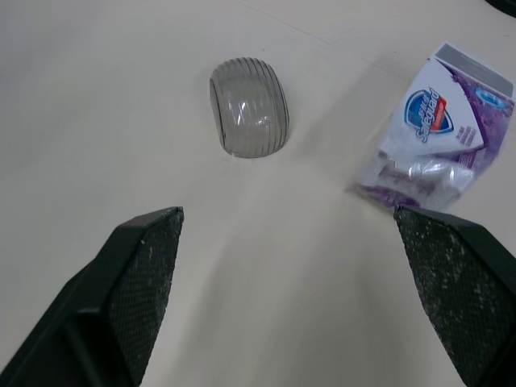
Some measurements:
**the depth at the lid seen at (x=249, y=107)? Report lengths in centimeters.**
18.8 cm

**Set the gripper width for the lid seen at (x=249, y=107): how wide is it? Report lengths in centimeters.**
4.7 cm

